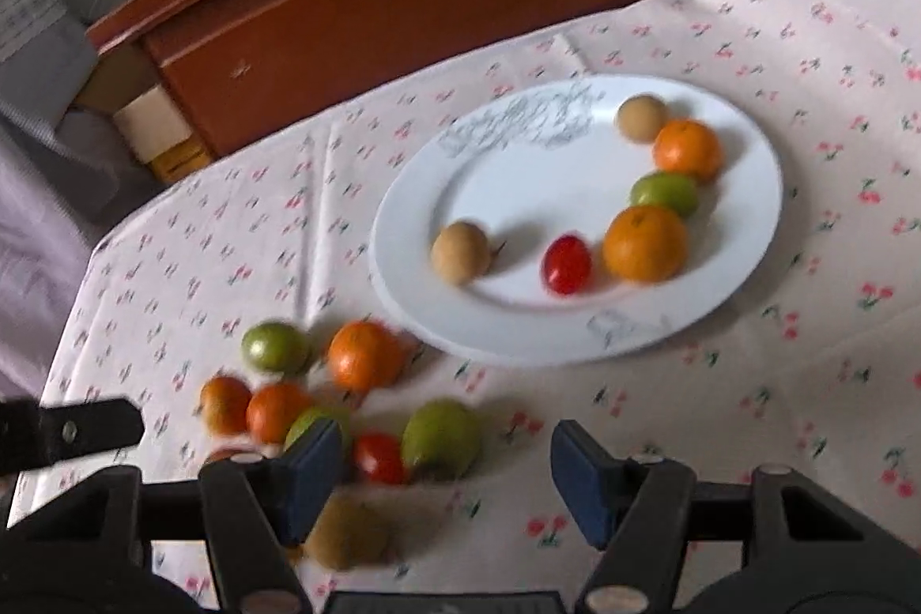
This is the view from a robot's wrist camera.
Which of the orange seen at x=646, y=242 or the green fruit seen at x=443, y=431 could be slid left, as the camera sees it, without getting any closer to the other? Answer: the green fruit
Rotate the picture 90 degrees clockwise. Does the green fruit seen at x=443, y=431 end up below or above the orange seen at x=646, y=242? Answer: above
